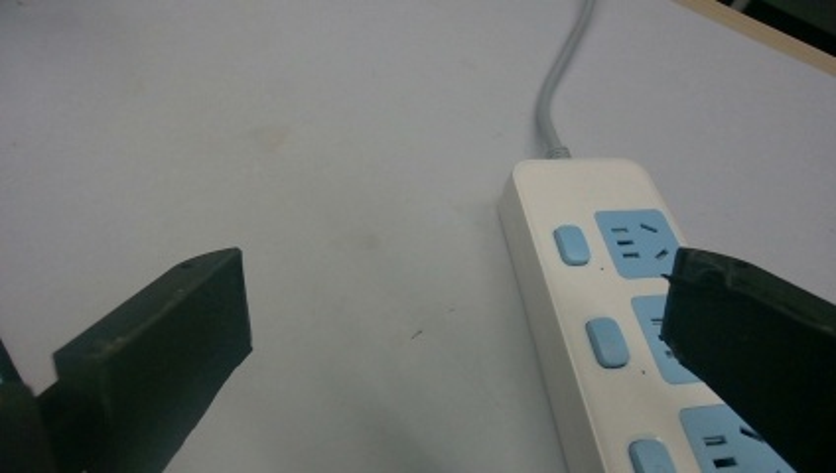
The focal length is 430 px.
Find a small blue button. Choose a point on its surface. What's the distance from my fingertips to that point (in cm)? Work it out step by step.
Where the fingertips would meet: at (451, 261), depth ~ 11.2 cm
Small blue button: at (608, 341), depth ~ 15.6 cm
Forward = object depth - fingertip depth = 15.6 - 11.2 = 4.4 cm
Right of the fingertips ~ 6.1 cm
Down from the fingertips ~ 3.2 cm
Total distance = sqrt(forward**2 + right**2 + down**2) = sqrt(4.4**2 + 6.1**2 + 3.2**2) = 8.2 cm
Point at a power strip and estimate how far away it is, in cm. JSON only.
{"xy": [594, 237], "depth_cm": 18.4}
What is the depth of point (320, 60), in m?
0.280
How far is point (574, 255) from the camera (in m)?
0.175
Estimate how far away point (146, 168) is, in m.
0.216
